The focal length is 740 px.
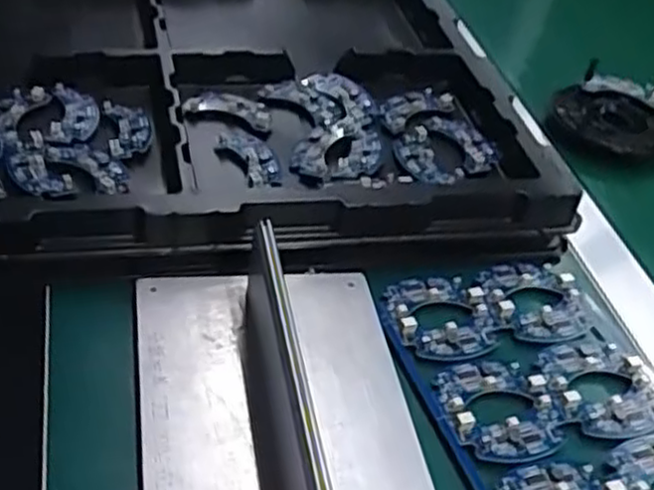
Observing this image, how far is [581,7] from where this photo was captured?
1.490 meters

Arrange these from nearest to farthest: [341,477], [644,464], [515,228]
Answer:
[341,477]
[644,464]
[515,228]

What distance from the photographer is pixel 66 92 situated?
1.701 feet

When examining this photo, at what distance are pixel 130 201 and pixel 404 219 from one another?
168 millimetres

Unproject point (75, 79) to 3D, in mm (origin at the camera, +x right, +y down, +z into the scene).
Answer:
(-183, -119, 530)

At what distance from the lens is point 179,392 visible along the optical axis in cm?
37.3

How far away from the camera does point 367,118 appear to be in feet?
1.837

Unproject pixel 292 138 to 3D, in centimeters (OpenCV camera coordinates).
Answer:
(-2.6, -7.4, 53.8)

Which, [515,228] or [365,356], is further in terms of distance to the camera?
[515,228]

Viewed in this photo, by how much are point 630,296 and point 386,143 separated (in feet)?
5.403

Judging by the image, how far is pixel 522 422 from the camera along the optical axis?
39.9 centimetres

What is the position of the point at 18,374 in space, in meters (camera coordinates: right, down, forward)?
(-0.196, 0.081, 0.442)

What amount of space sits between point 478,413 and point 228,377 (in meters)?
0.136

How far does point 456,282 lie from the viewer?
18.64 inches

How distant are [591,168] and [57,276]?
0.427 metres

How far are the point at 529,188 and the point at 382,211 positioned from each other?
0.324 feet

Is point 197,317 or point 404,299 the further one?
point 404,299

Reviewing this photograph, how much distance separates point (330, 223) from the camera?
46.0 cm

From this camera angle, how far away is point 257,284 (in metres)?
0.443

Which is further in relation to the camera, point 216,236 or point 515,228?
point 515,228

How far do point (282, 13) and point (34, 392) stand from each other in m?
0.413

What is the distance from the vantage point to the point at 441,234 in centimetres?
48.5

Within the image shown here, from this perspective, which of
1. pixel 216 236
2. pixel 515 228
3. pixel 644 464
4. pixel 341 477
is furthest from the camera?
pixel 515 228
